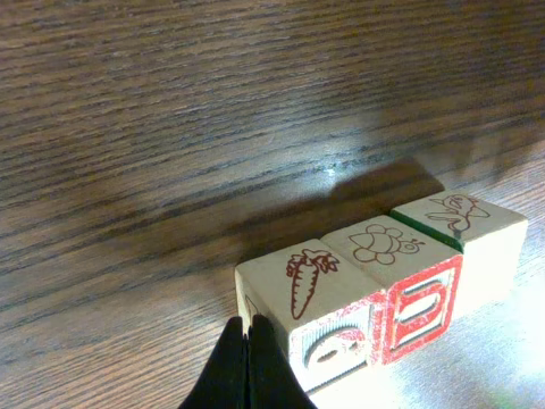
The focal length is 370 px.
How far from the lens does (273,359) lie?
71 millimetres

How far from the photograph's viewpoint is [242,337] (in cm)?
8.1

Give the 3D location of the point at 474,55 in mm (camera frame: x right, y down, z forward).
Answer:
(69, -52, 131)

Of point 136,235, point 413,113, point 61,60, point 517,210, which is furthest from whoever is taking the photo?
point 517,210

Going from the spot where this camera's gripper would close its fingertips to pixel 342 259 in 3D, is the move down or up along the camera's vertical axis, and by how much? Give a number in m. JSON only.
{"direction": "up", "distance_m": 0.018}

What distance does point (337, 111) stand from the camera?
11.0 cm

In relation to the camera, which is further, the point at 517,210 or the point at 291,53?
the point at 517,210

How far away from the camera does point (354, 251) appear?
0.114 m

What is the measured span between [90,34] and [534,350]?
31.5cm

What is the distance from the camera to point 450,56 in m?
0.125

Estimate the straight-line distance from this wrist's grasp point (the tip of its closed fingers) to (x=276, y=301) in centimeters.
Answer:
1.2

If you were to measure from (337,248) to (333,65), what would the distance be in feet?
0.178

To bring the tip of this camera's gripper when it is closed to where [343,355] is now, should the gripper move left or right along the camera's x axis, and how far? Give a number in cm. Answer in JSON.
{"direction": "right", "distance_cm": 2.6}

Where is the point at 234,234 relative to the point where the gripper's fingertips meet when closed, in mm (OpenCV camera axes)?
(-4, -25, 12)

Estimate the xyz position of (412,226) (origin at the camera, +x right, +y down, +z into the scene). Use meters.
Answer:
(0.047, 0.008, 0.128)

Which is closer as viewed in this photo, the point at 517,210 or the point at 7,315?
the point at 7,315

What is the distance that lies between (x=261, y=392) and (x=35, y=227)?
0.061m

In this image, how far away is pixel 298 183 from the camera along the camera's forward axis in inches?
4.41

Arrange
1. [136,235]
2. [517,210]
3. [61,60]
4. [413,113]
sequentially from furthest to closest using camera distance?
[517,210] → [413,113] → [136,235] → [61,60]

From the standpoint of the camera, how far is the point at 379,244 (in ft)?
0.383

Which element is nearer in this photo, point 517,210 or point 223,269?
point 223,269

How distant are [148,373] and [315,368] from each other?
0.051m

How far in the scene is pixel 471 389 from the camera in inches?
9.07

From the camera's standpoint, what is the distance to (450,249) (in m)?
0.113

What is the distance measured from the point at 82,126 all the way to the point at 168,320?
59mm

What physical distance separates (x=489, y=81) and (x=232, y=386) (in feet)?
0.455

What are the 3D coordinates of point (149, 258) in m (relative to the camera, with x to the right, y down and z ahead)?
(-0.033, 0.014, 0.096)
